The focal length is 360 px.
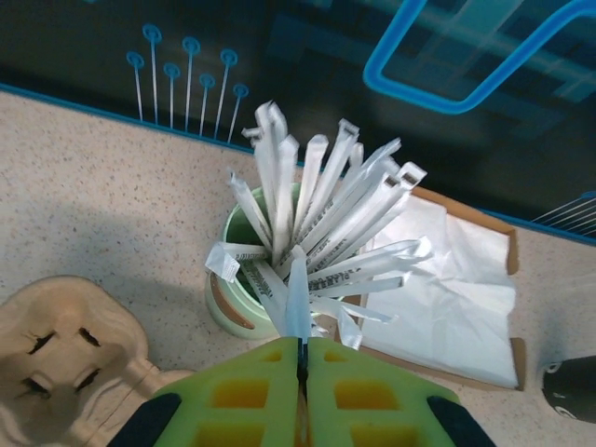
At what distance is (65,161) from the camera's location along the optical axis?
1.294 feet

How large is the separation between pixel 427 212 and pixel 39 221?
436mm

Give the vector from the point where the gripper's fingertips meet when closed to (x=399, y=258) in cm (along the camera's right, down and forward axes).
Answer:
(6.3, -1.2, 13.7)

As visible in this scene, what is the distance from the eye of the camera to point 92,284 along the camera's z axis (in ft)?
0.891

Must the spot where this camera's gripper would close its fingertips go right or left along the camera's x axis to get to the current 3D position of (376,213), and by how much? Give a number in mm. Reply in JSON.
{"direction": "right", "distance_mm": 53}

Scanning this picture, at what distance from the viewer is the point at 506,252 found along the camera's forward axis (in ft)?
1.568

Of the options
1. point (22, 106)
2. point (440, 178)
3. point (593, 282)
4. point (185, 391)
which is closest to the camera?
point (185, 391)

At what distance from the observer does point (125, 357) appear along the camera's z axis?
10.88 inches

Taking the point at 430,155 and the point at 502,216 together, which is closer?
the point at 430,155

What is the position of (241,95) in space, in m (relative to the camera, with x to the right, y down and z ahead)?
(-0.063, -0.142, 0.402)

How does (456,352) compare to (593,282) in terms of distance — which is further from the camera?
(593,282)

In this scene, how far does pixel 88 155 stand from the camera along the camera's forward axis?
0.404 m

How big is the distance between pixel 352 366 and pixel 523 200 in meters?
0.578

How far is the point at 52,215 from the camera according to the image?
0.370m

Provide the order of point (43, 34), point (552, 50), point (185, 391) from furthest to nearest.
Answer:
point (43, 34) → point (552, 50) → point (185, 391)

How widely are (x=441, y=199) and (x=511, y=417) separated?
0.280 metres

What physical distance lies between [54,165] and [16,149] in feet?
0.134

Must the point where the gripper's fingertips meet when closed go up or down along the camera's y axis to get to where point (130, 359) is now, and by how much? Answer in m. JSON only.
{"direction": "down", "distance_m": 0.068}

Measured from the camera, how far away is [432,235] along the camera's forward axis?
446mm

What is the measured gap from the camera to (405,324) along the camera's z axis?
39.0 centimetres

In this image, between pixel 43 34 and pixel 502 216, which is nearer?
pixel 43 34

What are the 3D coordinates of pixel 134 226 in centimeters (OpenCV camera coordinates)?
(-17.7, 0.4, 39.0)

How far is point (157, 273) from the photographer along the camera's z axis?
38.0 centimetres

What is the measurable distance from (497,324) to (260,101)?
385mm

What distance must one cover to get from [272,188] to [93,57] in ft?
0.917

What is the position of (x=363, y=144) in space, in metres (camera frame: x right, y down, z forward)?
(0.083, -0.099, 0.461)

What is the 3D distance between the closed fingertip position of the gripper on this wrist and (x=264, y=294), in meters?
0.151
